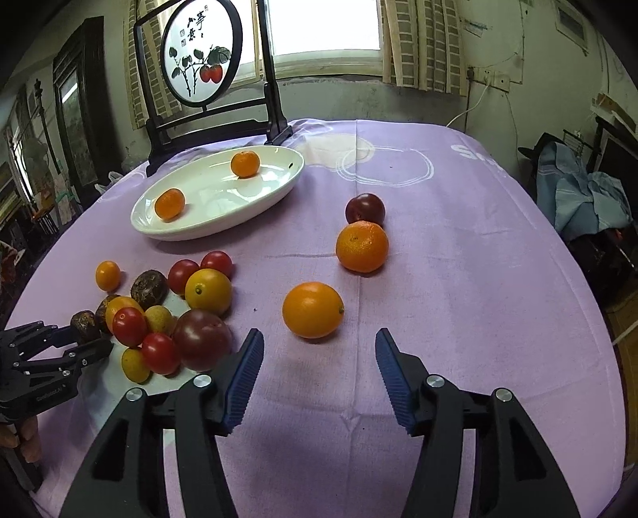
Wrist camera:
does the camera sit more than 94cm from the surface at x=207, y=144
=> No
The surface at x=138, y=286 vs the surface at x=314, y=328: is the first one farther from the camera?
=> Yes
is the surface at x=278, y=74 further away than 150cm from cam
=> No
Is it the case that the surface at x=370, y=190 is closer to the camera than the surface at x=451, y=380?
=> No
